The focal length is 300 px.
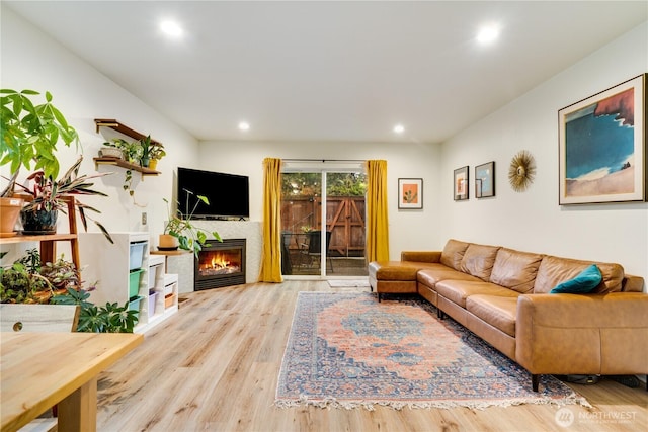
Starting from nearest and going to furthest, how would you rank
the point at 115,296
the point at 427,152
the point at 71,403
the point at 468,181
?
the point at 71,403 → the point at 115,296 → the point at 468,181 → the point at 427,152

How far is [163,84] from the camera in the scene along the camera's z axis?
10.7ft

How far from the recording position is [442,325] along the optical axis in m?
3.22

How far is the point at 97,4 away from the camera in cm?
205

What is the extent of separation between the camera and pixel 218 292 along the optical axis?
15.3 ft

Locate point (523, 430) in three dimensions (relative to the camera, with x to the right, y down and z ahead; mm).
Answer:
(1105, 1186, 1633)

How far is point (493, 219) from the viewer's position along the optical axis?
399cm

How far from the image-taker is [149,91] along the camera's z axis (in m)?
3.46

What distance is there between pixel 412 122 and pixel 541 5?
2.48 m

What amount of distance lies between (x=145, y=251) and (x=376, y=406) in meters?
2.74

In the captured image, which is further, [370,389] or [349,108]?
[349,108]

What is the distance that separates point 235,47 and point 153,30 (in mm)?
620

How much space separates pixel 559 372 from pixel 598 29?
2543 millimetres

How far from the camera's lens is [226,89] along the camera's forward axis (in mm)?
3371

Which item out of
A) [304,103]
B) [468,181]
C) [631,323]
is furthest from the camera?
[468,181]

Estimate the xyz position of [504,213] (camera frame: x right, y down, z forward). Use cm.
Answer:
(229, -3, 375)

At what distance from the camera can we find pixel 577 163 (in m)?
2.68

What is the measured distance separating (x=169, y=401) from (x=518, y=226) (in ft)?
12.5

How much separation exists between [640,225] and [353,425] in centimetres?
250

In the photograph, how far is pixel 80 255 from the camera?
2725mm

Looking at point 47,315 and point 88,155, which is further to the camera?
point 88,155

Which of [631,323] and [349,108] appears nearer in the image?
[631,323]

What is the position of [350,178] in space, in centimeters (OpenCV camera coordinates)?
(52, -73, 575)
